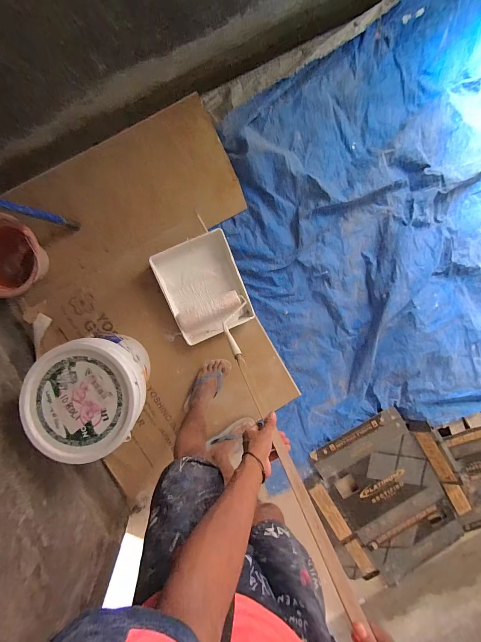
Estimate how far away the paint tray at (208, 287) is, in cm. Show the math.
Edge pixels: (183, 242), (222, 332)
Actual size: about 36.6 cm
Apparent size = sqrt((222 - 183)^2 + (332 - 242)^2) = 98 px
Focal length: about 280 px
Depth = focal length * actual size / apparent size = 280 * 36.6 / 98 = 104.6 cm
